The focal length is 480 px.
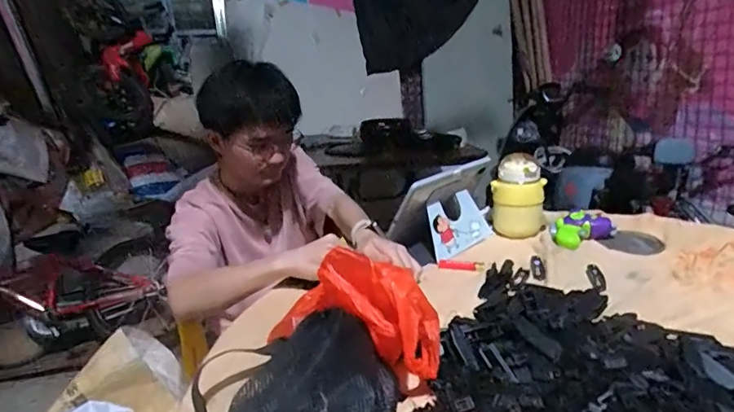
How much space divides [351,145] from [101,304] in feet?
4.269

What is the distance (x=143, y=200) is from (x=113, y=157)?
0.299 meters

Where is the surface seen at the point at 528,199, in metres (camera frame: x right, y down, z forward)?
(0.319, -0.012, 0.956)

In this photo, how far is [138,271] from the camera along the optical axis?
1.895 m

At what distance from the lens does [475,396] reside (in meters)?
0.515

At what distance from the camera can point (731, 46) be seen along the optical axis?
1.984m

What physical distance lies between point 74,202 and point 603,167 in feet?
7.416

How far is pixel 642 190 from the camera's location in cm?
201.2

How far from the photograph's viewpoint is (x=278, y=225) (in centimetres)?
111.8

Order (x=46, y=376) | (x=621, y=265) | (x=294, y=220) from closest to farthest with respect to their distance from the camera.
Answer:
(x=621, y=265)
(x=294, y=220)
(x=46, y=376)

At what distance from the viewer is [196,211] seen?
3.407 feet

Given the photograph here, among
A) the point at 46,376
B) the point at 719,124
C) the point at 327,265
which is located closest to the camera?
the point at 327,265

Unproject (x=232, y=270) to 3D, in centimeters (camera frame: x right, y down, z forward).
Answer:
(-22.5, 10.8, 80.5)

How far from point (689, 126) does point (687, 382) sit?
208.4cm

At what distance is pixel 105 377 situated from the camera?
1.084 m

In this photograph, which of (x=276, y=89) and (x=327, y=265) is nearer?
(x=327, y=265)

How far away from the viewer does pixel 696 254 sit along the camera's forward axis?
844 millimetres

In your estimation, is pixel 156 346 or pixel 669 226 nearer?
pixel 669 226

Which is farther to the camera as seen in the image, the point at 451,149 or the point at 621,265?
the point at 451,149

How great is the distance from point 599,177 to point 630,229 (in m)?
1.403

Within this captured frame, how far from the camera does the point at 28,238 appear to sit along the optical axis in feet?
5.695

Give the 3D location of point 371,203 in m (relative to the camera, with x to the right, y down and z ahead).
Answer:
(0.023, -0.015, 2.489)

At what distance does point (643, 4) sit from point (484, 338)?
246.6 cm
